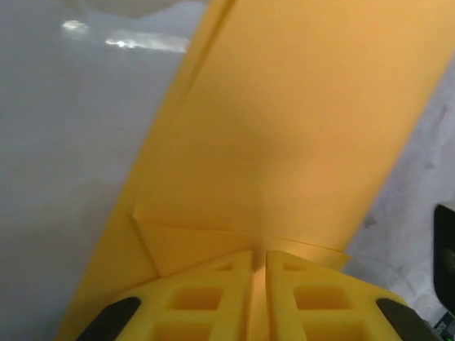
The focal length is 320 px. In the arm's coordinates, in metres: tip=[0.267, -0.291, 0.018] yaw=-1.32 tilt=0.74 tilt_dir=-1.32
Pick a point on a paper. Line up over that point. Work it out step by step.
Paper: at (311, 112)
Going straight down, the gripper lands at: (256, 263)
Offset right in the picture ≈ 0.020 m
Offset up in the picture ≈ 0.042 m
Picture right, in the arm's axes = (cos(yaw), sin(yaw)) = (cos(-1.32), sin(-1.32)) = (0.248, -0.969)
Picture up, in the arm's axes = (-sin(yaw), cos(yaw)) = (0.969, 0.248)
Move = offset right × picture right + offset up × picture up = 0.020 × (0.248, -0.969) + 0.042 × (0.969, 0.248) = (0.046, -0.009) m
Goal = tip + move = (0.267, -0.291) + (0.046, -0.009) = (0.313, -0.300) m
Length of the move = √(0.046² + (-0.009)²) = 0.047 m
Already lined up (within 0.02 m)? 0.047 ≥ 0.02, so no
